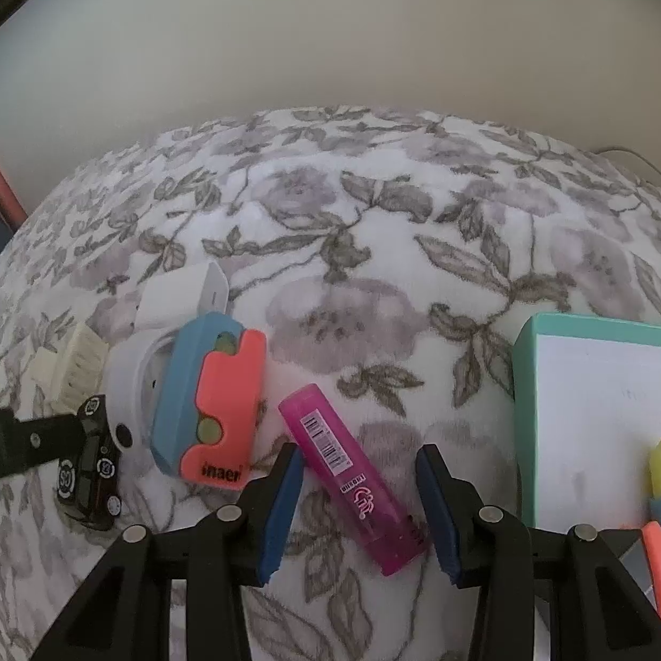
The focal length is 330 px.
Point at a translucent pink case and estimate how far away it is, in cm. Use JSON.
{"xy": [350, 475], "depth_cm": 11.3}
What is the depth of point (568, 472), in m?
0.110
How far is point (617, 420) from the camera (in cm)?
11.5
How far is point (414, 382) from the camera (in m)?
0.139
